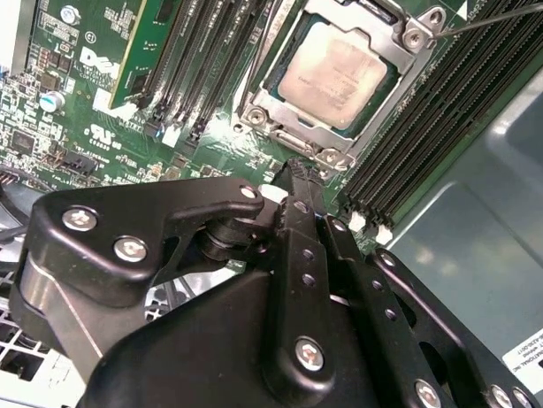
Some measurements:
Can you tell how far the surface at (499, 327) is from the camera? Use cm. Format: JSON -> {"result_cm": 14.2}
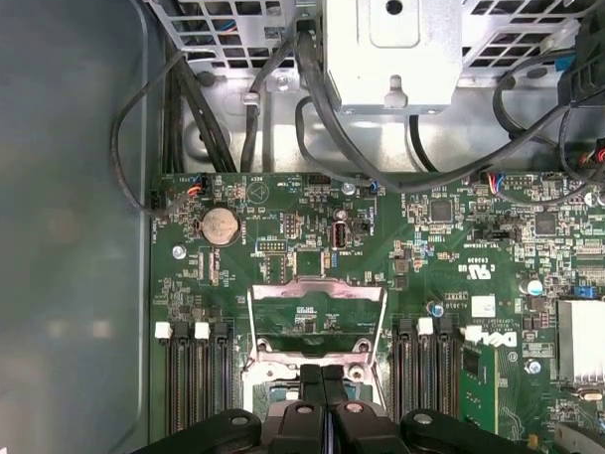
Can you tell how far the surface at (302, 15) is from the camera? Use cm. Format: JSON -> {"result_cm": 17.0}
